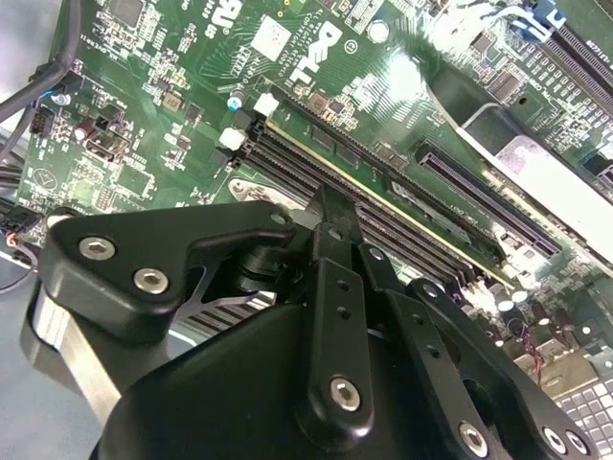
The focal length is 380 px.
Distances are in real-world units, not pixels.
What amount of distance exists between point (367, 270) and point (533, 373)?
0.617 ft

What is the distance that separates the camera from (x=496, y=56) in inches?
5.85

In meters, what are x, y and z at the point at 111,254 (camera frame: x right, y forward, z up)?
(-0.037, 0.072, -0.005)

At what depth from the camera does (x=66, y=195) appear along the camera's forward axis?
0.204m

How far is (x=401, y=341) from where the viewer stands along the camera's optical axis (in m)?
0.085

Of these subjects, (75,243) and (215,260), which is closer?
(75,243)

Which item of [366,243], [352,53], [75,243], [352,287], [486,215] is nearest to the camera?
[75,243]

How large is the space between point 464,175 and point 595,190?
0.233 ft

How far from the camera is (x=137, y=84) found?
0.544 feet

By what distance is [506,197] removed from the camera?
0.602 ft

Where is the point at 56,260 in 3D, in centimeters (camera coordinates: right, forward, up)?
(-4.4, 6.7, -0.6)

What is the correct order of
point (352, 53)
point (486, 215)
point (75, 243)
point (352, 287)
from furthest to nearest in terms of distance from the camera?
point (486, 215) > point (352, 53) > point (352, 287) > point (75, 243)

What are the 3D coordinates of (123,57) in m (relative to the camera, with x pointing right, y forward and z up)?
(-0.078, 0.160, 0.072)

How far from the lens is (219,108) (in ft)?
0.557

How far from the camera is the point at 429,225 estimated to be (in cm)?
16.5

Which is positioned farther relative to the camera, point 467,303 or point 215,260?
point 467,303

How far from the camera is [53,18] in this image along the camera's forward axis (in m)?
0.165

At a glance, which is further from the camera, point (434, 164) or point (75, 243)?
point (434, 164)

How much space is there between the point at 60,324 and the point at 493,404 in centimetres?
9.7

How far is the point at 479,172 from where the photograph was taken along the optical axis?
0.585ft

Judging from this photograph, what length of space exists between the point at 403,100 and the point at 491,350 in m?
0.107

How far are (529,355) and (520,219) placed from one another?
99mm

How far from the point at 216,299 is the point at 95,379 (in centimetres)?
3.9
